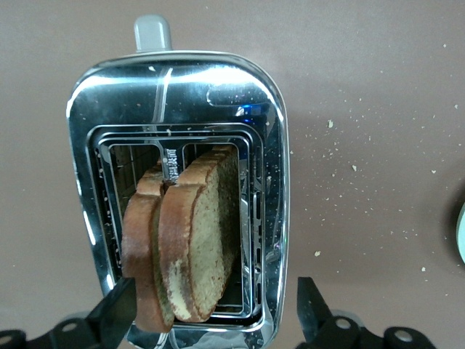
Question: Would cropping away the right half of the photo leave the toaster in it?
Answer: yes

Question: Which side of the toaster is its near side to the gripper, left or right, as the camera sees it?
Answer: right

